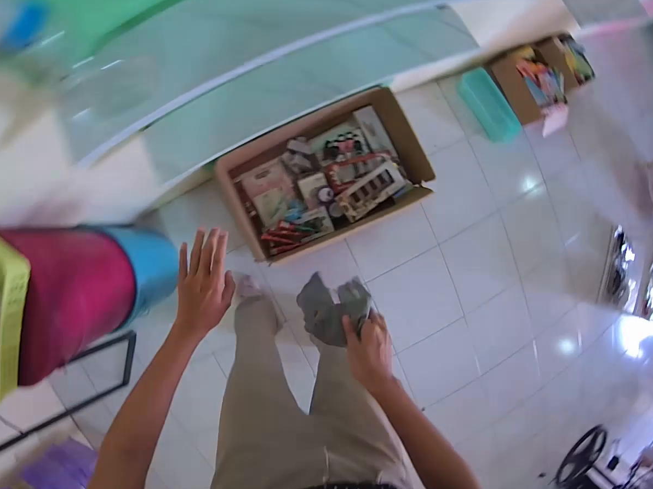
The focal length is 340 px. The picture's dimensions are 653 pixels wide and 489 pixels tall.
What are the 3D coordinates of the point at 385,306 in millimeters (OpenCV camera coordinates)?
(217, 224, 1207)

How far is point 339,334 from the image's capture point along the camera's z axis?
18.94 inches

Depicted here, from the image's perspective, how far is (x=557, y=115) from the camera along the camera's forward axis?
103.3 centimetres

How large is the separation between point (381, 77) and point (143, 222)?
0.91m

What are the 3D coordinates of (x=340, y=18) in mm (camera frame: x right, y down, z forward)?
(20, -209, 262)

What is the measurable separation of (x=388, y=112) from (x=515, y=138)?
0.59m

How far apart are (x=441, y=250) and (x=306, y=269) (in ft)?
1.63

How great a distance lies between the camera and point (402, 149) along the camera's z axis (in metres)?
1.05

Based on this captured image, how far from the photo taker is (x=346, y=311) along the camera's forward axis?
474 millimetres

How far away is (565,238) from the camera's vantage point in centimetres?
125.9

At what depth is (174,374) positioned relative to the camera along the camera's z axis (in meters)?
0.37

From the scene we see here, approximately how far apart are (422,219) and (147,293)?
931mm

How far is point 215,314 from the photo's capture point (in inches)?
17.40

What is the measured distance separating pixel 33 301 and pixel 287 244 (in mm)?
738

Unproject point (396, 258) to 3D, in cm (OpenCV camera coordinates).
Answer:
(25.3, 4.9, 119.5)

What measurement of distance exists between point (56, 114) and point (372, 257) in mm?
1065

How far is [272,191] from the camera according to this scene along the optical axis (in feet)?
3.57

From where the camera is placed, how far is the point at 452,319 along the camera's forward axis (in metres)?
1.20
